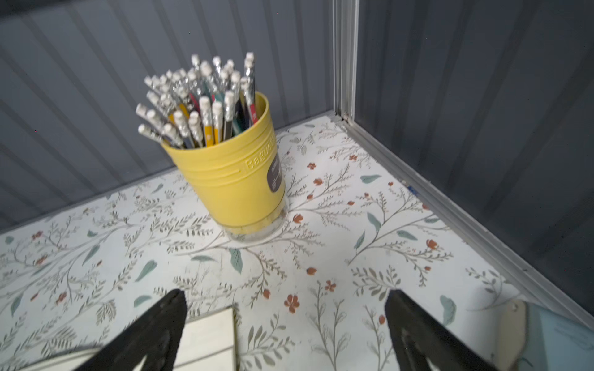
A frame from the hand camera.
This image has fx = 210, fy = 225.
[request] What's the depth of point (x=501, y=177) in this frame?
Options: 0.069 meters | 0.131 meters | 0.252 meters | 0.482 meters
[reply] 0.252 meters
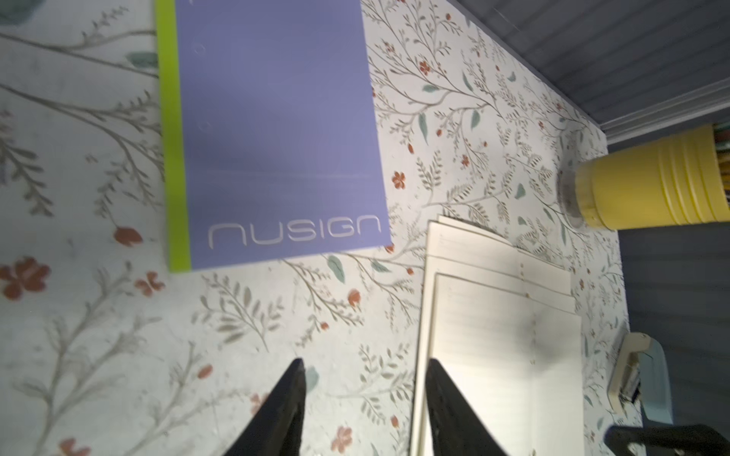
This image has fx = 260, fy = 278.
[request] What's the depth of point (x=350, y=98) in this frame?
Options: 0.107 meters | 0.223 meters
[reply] 0.223 meters
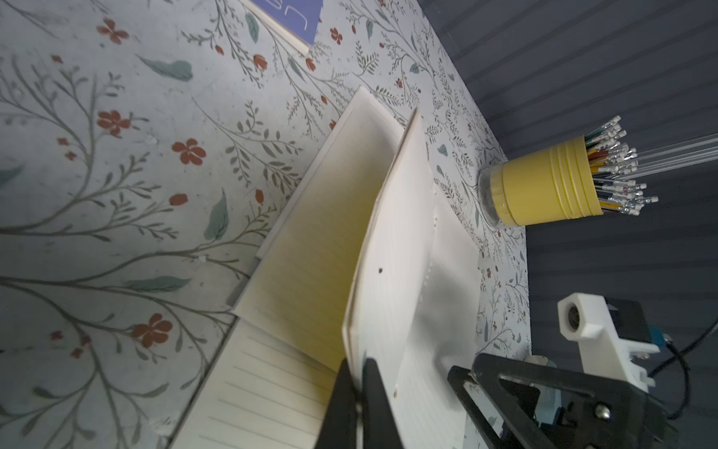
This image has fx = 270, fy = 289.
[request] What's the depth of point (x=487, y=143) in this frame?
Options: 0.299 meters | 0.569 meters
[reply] 0.569 meters
